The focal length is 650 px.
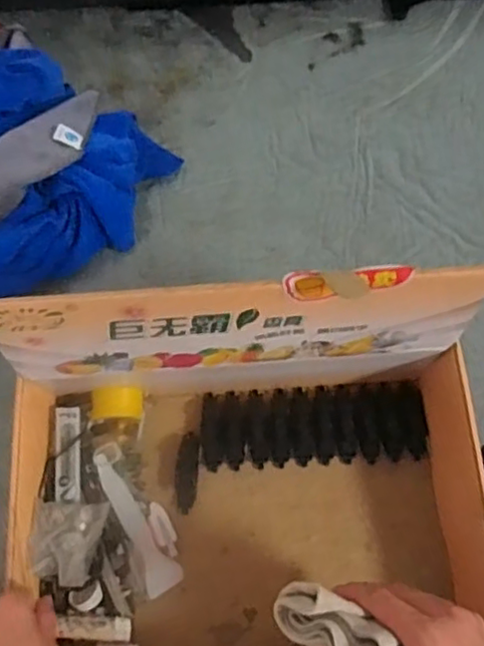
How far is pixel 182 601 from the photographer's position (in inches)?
24.51

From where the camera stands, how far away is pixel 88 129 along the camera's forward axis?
808mm

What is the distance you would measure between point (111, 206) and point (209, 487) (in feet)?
1.158

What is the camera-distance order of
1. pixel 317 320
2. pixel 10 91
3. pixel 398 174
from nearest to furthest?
pixel 317 320 → pixel 10 91 → pixel 398 174

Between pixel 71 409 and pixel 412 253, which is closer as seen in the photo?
pixel 71 409

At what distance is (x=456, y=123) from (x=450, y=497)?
535mm

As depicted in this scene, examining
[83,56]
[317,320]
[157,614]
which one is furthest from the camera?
[83,56]

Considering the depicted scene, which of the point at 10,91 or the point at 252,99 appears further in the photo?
the point at 252,99

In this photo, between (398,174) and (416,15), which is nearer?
(398,174)

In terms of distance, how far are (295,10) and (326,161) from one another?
0.975ft

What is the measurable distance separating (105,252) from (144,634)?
1.467 ft

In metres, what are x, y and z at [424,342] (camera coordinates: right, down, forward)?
(0.172, 0.018, 0.608)

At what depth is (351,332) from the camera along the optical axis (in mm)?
570

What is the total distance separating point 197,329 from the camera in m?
0.542

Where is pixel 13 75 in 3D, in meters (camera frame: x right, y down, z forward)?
(-0.264, -0.286, 0.759)

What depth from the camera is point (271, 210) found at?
2.776ft

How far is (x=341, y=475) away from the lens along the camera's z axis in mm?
677

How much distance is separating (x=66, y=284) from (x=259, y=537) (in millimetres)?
380

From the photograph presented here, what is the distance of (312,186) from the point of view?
864 millimetres

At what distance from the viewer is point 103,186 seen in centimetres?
77.1

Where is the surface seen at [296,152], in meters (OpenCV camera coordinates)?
(0.074, -0.232, 0.889)

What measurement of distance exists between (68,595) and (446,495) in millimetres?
380

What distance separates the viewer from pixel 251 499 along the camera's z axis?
2.192 ft
